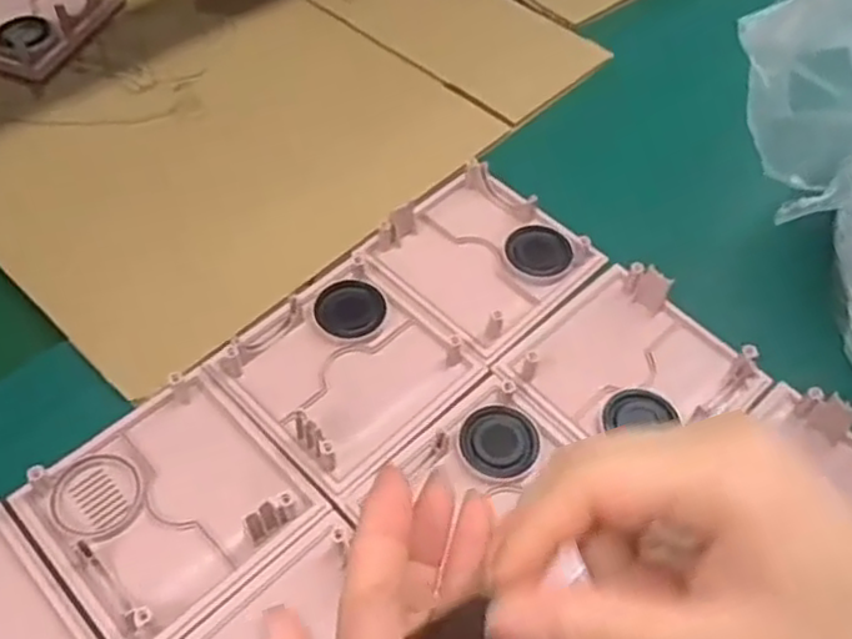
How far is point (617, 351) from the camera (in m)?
0.412
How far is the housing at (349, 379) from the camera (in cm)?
41.2
